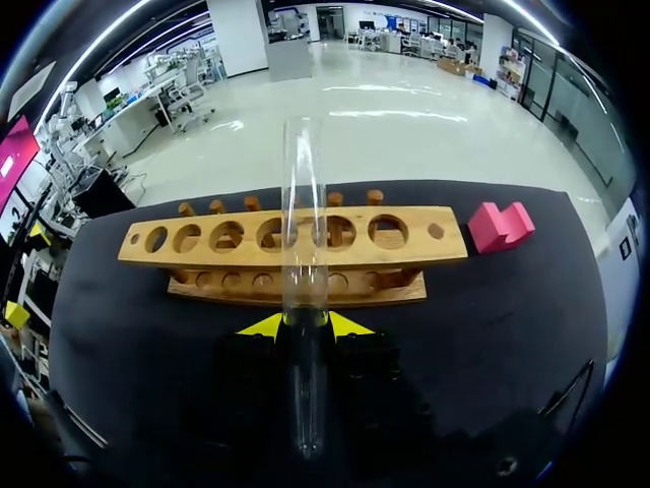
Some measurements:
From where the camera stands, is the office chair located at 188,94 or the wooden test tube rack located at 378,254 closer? wooden test tube rack
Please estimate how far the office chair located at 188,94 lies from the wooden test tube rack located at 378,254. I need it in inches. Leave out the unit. 125.9
